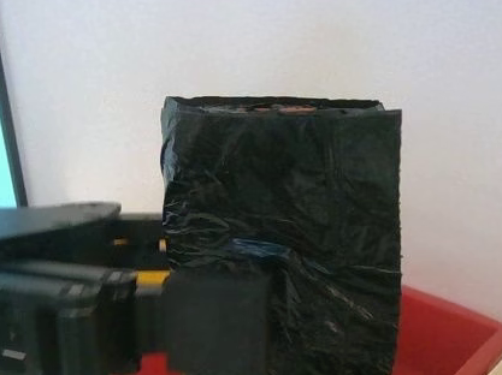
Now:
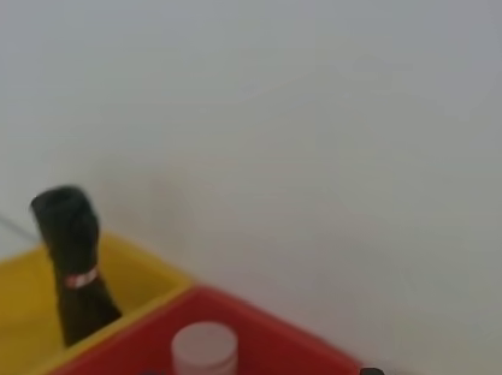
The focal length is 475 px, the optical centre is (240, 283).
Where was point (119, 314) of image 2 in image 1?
hidden
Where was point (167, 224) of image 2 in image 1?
hidden
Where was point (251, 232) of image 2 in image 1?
hidden
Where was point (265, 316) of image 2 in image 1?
hidden
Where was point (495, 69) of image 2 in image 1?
out of view
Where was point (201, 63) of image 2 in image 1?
[343, 33]
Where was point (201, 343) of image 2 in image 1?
hidden
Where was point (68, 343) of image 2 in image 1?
hidden
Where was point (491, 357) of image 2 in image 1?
out of view
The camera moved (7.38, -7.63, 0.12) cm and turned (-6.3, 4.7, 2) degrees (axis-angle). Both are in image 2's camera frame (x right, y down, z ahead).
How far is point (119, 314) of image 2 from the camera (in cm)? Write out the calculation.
Match in image 1: hidden, so can't triangulate
Depth by eye ≈ 45.1 cm
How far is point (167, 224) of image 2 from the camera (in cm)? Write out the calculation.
Match in image 1: hidden, so can't triangulate
Depth by eye ≈ 45.8 cm
